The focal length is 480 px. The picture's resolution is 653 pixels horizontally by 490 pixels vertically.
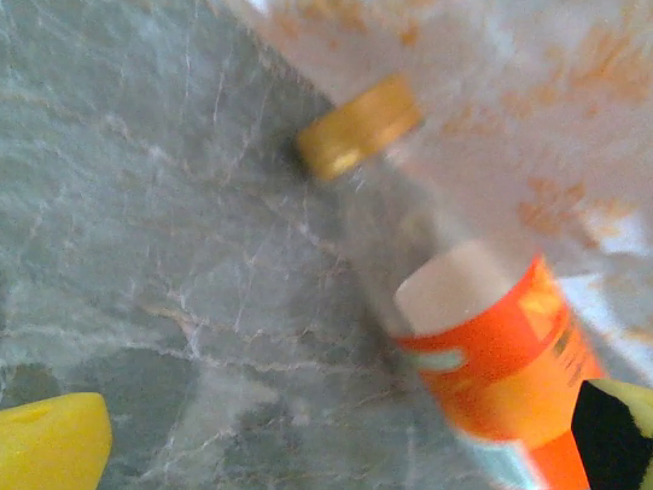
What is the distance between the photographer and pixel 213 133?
0.483 feet

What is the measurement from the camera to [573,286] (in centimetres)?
26.8

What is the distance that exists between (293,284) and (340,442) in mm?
58

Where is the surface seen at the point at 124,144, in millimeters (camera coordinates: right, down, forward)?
(-55, -28, 130)

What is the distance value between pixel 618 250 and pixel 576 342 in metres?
0.10

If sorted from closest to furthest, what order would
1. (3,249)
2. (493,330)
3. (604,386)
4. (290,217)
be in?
(604,386)
(3,249)
(493,330)
(290,217)

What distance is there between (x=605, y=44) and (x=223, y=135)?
4.66 inches

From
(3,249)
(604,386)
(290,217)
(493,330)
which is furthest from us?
(290,217)

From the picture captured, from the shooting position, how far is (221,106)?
150mm

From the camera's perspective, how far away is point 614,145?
0.554 ft

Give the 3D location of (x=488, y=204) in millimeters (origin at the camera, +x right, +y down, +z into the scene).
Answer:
(77, -19, 224)

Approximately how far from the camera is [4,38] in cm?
11.4

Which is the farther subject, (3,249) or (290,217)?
(290,217)

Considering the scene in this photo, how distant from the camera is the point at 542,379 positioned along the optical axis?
146 mm

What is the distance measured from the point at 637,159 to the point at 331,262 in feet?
0.39

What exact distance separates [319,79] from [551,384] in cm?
13.1

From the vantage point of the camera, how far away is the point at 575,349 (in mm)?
152

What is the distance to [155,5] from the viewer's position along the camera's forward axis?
0.455 ft

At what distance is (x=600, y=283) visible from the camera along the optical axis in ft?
0.84

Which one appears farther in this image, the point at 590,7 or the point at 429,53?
the point at 429,53

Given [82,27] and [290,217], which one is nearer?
[82,27]

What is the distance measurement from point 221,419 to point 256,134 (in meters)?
0.09

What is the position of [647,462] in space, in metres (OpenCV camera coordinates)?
(0.049, 0.033, 0.072)
